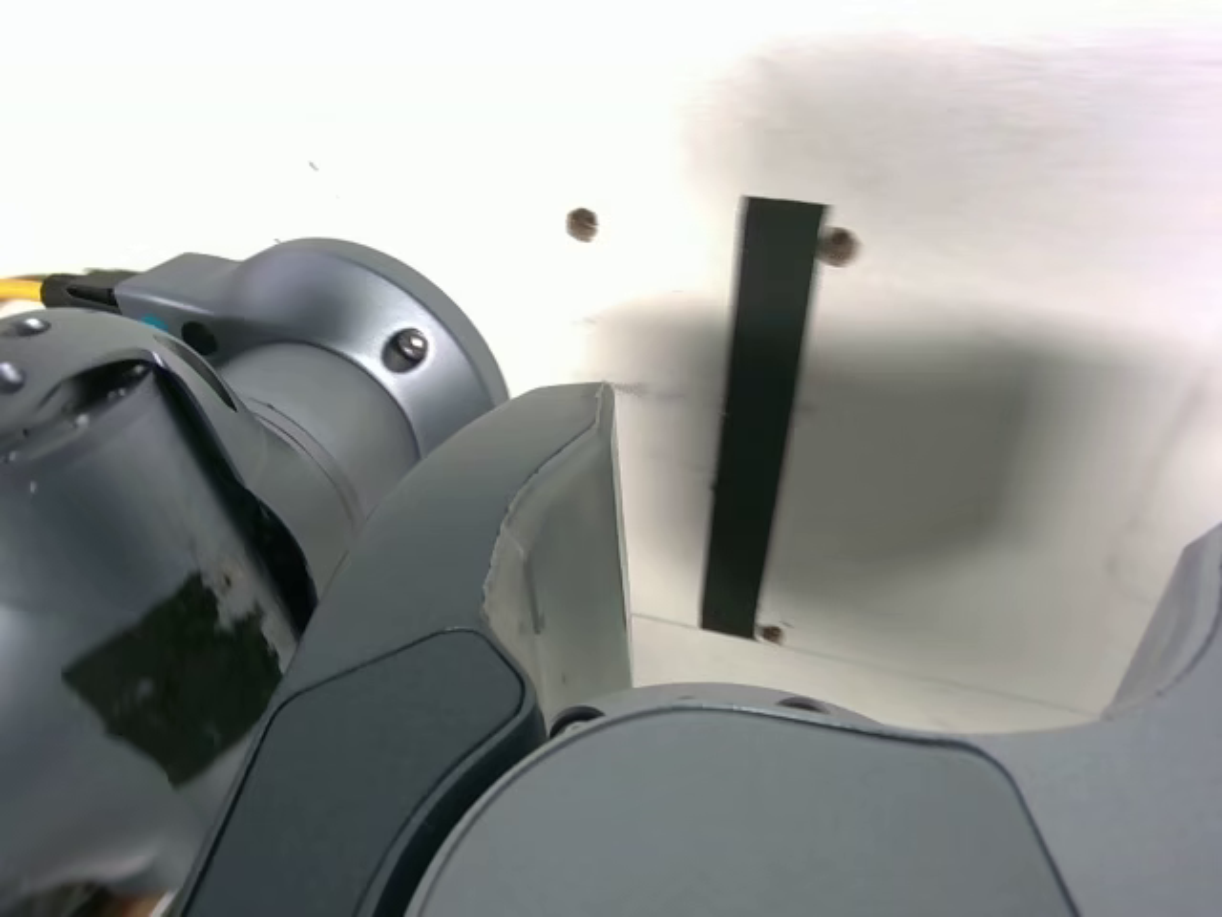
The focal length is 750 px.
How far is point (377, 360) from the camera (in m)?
0.21
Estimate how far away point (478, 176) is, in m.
0.19
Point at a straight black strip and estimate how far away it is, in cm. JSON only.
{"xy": [778, 239], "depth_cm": 18.2}
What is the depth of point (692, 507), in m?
0.24
